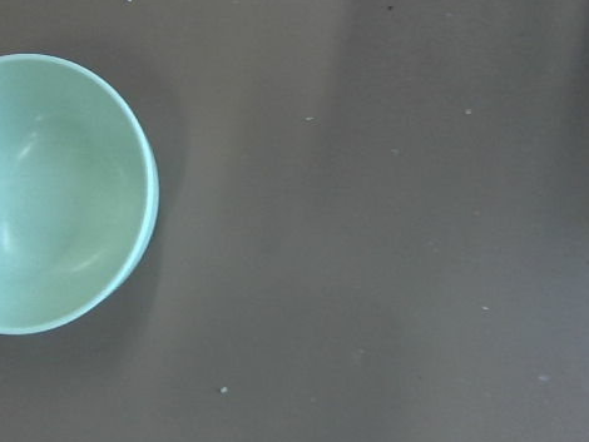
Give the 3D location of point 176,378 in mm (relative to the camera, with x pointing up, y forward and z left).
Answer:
(-86, 318, 65)

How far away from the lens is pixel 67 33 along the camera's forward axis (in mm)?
335

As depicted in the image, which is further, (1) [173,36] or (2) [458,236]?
(1) [173,36]

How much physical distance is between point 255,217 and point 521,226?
0.14 meters

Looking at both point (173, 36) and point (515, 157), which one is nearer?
point (515, 157)

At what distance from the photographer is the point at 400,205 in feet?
1.01

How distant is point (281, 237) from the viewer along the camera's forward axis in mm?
314

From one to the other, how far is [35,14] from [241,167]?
0.515 feet

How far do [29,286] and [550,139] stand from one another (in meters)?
0.29

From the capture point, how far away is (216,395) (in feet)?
1.03

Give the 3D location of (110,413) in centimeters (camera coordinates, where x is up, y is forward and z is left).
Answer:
(-10.7, 32.1, 10.1)

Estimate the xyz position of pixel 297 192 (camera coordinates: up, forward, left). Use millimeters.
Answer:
(16, 314, -2)

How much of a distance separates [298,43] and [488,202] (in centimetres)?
13.3

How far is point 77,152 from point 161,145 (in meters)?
0.05

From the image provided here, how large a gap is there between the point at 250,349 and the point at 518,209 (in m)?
0.16

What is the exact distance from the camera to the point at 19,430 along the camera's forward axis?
32.7cm

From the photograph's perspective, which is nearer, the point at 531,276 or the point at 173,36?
the point at 531,276

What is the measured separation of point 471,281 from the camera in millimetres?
301

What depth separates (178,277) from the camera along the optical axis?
0.32 meters

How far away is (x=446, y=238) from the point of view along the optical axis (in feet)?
0.99

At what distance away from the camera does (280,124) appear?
1.040ft
